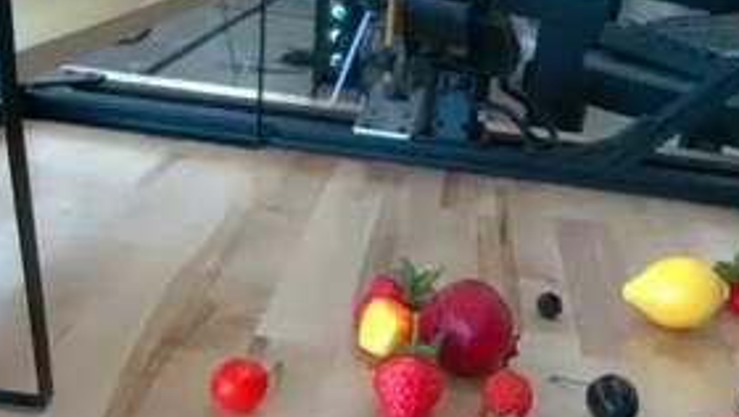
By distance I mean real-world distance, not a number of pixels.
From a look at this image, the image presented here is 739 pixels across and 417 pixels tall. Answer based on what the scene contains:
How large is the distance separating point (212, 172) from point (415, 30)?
20.3 centimetres

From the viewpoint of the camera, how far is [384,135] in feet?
2.462

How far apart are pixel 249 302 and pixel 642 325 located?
0.781ft

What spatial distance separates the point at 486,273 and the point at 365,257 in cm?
8.0

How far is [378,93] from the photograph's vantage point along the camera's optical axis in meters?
0.782

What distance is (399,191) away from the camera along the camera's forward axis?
0.663 meters

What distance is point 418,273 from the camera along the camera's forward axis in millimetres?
547

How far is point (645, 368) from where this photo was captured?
470mm

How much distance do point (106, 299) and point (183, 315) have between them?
4.5cm

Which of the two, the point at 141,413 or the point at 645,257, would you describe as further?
the point at 645,257

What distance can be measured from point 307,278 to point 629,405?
0.692 ft

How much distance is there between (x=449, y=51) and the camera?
0.722 metres

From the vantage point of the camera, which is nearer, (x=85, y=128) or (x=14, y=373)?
(x=14, y=373)

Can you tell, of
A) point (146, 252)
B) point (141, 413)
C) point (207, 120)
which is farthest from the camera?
point (207, 120)

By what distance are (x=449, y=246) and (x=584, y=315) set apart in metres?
0.110

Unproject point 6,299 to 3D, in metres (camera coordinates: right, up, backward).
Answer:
(-0.191, -0.049, -0.467)

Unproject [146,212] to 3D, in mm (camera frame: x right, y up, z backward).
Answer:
(-146, -4, -585)

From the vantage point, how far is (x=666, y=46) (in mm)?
921

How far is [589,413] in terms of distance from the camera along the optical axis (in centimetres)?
42.4

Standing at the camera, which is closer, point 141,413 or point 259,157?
point 141,413

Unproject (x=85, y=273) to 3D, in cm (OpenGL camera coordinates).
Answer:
(-16.2, -3.8, -50.5)

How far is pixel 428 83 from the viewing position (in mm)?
764

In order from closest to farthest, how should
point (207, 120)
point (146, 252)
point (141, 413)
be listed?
point (141, 413) → point (146, 252) → point (207, 120)
